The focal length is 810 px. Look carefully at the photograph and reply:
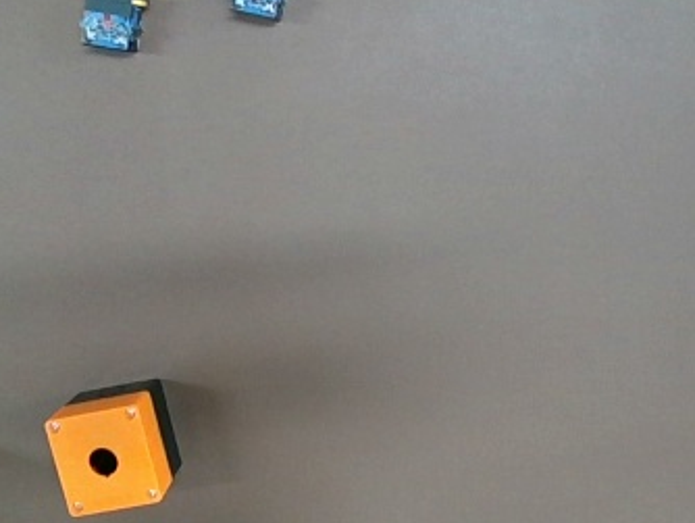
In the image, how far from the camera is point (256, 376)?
2.132ft

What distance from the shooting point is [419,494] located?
26.08 inches

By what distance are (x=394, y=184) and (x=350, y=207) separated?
0.124ft

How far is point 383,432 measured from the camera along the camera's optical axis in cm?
65.4

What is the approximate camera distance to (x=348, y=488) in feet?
2.179

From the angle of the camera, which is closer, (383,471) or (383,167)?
(383,167)

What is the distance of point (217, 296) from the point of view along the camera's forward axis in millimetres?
640

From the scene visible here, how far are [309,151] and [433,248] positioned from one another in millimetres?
122

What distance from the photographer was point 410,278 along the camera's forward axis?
63.0cm

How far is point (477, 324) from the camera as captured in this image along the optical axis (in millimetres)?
634

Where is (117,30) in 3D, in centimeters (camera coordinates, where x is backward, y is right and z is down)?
(-57.9, -16.4, -16.5)

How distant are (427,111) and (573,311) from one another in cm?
19.3

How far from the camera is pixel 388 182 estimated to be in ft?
2.026

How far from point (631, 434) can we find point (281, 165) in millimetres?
353

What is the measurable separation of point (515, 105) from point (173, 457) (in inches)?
15.14

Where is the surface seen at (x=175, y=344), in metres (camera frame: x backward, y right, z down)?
(-0.648, -0.137, 0.066)

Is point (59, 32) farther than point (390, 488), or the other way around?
point (390, 488)

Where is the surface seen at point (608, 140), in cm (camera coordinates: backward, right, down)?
(-60.4, 19.8, -9.2)

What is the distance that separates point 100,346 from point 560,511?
398 mm

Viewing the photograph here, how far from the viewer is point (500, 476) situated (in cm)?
65.6
